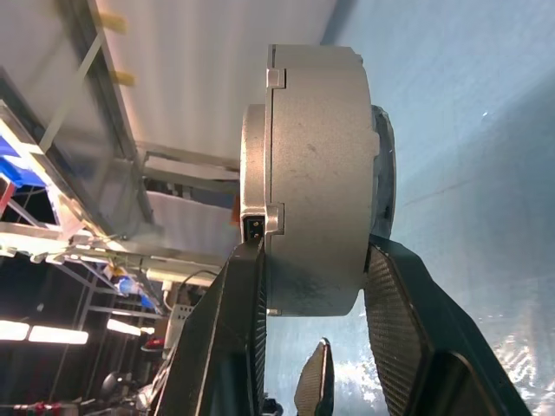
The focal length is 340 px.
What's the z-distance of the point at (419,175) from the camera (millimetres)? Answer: Roughly 238 mm.
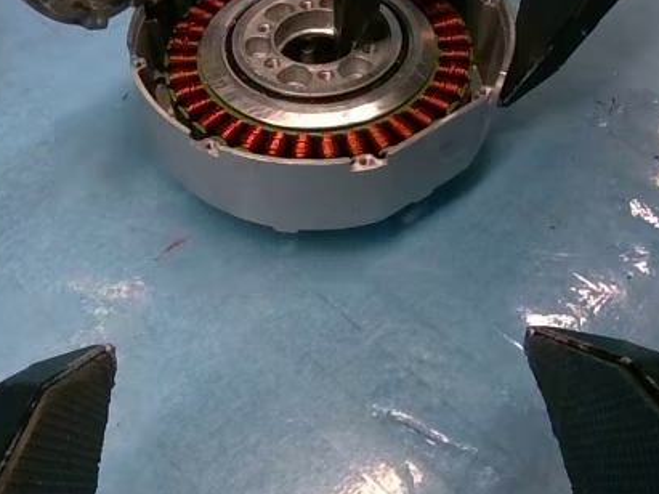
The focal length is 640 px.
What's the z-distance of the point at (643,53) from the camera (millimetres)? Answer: Roughly 195 mm.
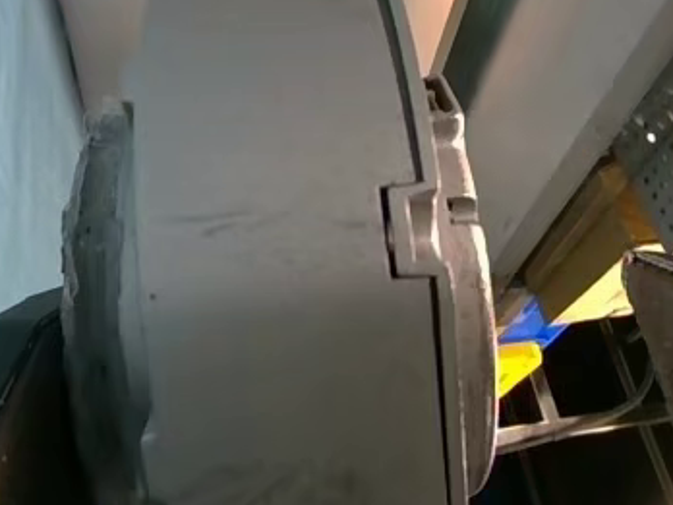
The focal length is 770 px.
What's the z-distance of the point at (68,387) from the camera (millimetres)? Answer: Roughly 82 mm.
